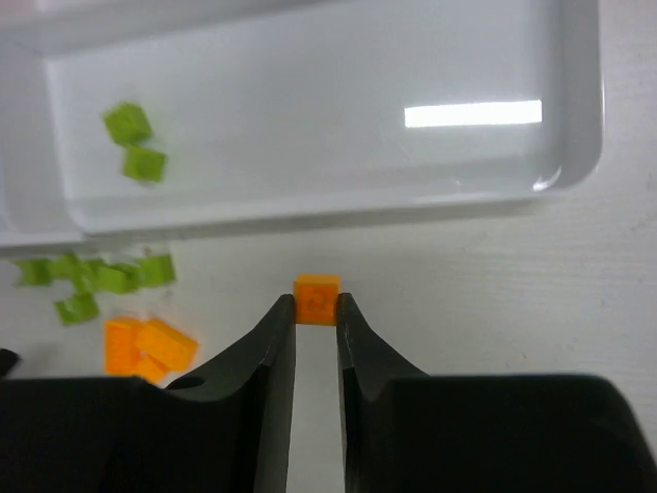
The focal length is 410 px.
farther of pixel column 617, row 137 and pixel column 249, row 389	Pixel column 617, row 137
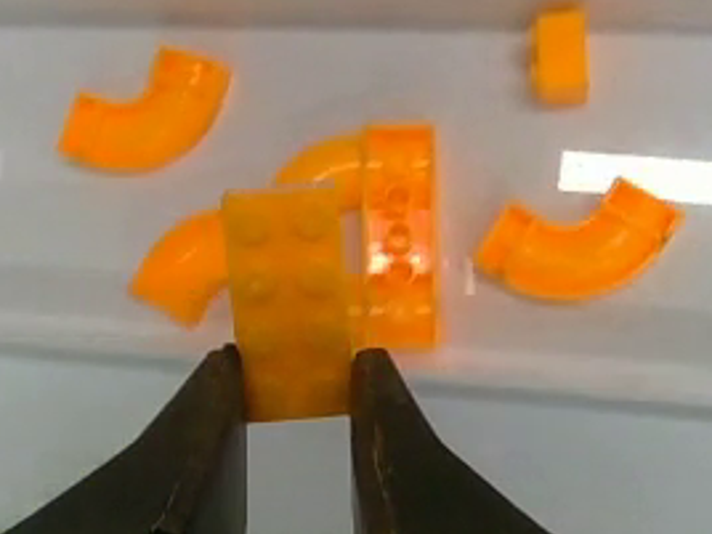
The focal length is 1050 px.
farther of pixel column 306, row 65 and pixel column 487, row 522	Pixel column 306, row 65
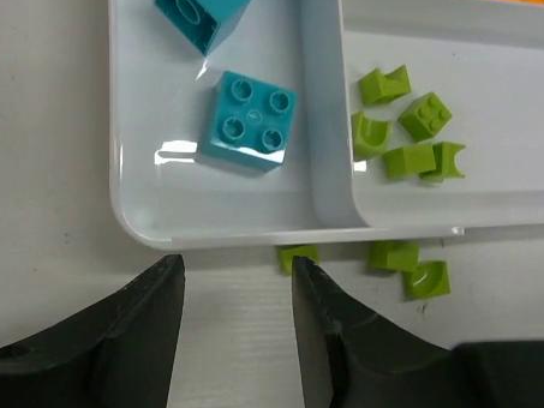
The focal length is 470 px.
farther of pixel column 69, row 312 and pixel column 428, row 161	Pixel column 428, row 161
